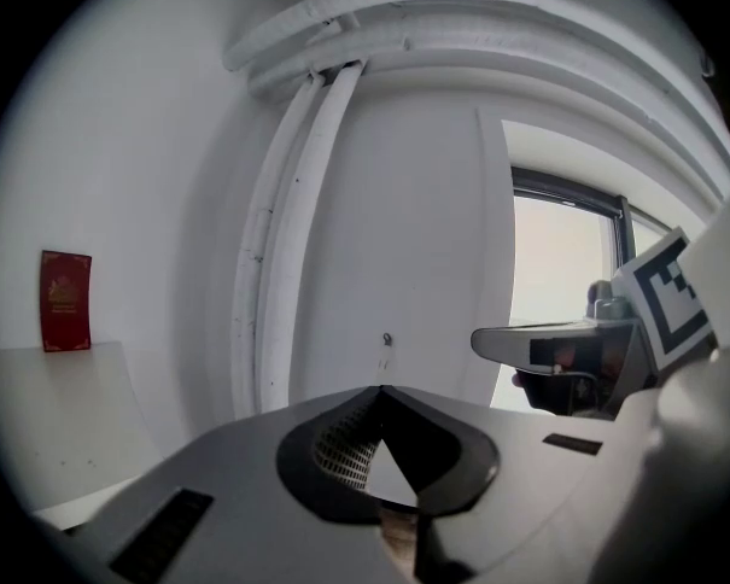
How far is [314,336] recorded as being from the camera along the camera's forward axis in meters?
0.695

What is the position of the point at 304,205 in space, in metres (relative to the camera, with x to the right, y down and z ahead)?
(-0.171, -0.242, 0.474)

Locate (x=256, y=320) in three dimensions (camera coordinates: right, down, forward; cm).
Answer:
(-33.1, 8.6, 51.1)

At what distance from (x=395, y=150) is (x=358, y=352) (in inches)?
31.23

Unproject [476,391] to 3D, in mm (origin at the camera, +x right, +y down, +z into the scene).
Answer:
(342, 313, 468)

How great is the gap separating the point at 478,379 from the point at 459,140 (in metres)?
0.850

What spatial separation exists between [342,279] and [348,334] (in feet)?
0.664

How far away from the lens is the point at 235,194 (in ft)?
2.268

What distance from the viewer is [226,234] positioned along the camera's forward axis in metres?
0.691

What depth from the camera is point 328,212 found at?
0.696 m

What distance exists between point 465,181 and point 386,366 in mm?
689

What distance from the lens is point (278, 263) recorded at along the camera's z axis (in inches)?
18.25

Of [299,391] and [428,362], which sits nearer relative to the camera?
[428,362]

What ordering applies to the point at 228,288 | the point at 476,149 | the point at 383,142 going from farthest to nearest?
the point at 228,288, the point at 383,142, the point at 476,149

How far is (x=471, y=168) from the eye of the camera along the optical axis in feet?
1.656

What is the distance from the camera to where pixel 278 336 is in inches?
18.29

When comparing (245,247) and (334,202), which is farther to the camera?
(334,202)

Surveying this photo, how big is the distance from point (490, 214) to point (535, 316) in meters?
0.582

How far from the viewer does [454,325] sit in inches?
20.30

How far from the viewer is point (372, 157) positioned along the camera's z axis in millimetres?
642

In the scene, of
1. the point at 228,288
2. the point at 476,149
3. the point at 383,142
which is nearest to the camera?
the point at 476,149

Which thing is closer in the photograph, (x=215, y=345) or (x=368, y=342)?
(x=368, y=342)

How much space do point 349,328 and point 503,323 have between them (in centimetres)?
50.4
